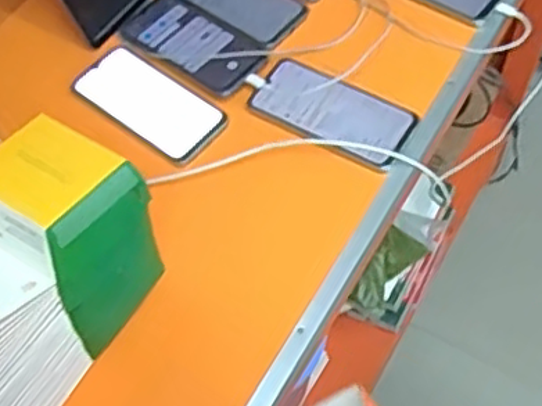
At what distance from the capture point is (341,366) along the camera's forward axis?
1312mm

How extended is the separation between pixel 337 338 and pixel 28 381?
2.528 ft

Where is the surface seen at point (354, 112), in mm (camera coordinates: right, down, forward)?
(86, -93, 816)

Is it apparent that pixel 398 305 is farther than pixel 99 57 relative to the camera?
Yes

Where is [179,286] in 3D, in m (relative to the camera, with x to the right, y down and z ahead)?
(-0.095, 0.086, 0.814)

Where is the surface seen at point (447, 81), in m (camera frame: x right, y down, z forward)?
(0.184, -0.128, 0.826)

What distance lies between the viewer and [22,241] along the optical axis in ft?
1.89

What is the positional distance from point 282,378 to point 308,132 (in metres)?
0.26

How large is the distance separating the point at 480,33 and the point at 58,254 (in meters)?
0.53

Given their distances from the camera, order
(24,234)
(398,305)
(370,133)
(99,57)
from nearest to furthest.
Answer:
(24,234)
(370,133)
(99,57)
(398,305)

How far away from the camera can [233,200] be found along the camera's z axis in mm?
807

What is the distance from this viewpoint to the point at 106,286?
636 mm

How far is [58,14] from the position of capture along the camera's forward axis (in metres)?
0.90

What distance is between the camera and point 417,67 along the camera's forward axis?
0.83 metres

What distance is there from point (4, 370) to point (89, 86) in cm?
37.6

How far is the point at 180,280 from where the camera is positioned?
0.81m

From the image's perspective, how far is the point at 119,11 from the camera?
35.54 inches

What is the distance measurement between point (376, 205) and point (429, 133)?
0.11 meters

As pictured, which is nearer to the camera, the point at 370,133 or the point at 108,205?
the point at 108,205

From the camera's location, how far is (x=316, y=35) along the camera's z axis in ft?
2.88

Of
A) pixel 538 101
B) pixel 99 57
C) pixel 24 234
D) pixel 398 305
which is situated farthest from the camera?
pixel 538 101

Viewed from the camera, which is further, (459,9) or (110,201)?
(459,9)

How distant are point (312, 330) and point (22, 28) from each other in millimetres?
491
